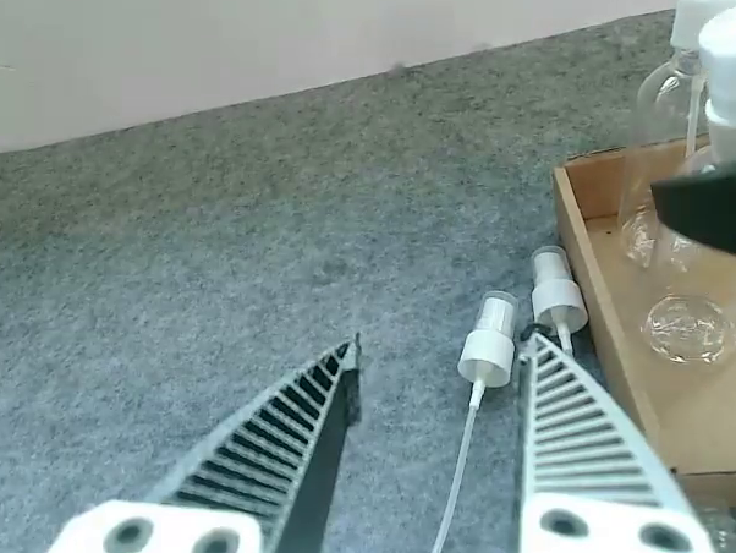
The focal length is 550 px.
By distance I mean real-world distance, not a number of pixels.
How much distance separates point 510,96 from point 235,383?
262 millimetres

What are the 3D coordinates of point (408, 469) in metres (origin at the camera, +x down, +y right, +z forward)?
(0.082, 0.017, 0.235)

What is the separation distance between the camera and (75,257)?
387mm

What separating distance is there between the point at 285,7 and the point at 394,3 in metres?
0.08

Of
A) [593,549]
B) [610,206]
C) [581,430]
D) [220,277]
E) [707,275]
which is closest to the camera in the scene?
[593,549]

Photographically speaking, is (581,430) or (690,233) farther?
(690,233)

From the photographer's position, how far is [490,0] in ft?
1.30

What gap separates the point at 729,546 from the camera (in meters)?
0.19

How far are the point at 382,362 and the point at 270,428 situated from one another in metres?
0.17

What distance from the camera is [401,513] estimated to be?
8.85 inches

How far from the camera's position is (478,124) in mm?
369

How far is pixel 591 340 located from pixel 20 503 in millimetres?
285

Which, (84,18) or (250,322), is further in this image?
(84,18)

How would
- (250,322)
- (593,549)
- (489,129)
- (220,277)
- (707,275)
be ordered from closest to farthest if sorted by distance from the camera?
(593,549) < (707,275) < (250,322) < (220,277) < (489,129)

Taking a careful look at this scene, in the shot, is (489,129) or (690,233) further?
(489,129)

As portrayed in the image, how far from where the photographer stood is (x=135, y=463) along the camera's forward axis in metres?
0.27

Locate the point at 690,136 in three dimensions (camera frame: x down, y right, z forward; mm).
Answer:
(-54, 125, 212)

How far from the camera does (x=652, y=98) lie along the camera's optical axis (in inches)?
8.29

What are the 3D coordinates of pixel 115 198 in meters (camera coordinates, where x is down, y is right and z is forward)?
(-0.059, -0.191, 0.421)

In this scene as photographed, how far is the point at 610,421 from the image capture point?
0.10m

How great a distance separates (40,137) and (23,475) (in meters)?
0.33

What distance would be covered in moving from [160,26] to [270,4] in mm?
87

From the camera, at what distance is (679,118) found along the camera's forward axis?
0.21 m
